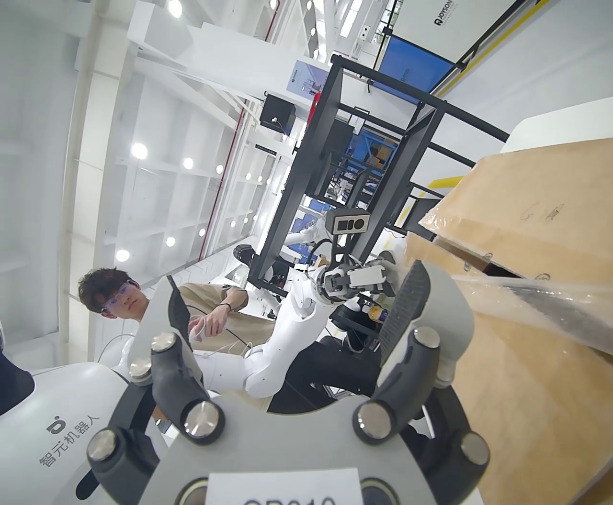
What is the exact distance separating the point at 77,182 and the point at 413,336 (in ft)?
13.442

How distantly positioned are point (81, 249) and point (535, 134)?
446.0cm

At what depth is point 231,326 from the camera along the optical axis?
87.0 centimetres

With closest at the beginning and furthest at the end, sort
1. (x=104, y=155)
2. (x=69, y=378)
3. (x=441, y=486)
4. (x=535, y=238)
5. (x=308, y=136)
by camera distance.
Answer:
(x=441, y=486) < (x=535, y=238) < (x=69, y=378) < (x=308, y=136) < (x=104, y=155)

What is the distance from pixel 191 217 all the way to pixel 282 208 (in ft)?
15.810

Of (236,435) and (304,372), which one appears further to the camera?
(304,372)

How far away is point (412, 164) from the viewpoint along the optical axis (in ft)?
2.289

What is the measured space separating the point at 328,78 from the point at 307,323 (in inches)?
27.49

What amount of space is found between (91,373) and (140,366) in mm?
431

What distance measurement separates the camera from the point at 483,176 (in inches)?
10.63

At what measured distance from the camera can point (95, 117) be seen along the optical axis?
2567mm

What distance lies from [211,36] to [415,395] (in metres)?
4.136

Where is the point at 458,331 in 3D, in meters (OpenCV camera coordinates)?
(0.051, 0.025, 0.073)

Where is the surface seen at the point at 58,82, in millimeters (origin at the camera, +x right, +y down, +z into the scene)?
(-2608, -1866, 2228)

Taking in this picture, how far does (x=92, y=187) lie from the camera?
2.858 m

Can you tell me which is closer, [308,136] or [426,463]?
[426,463]

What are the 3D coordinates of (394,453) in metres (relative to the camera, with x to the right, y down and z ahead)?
(0.021, 0.045, 0.050)

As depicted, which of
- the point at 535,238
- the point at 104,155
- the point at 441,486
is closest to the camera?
the point at 441,486

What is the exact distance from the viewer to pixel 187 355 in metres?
0.079

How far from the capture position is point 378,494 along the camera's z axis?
0.044 meters

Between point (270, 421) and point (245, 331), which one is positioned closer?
point (270, 421)

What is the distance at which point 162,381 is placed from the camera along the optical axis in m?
0.066

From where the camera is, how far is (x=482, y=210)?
0.237 m
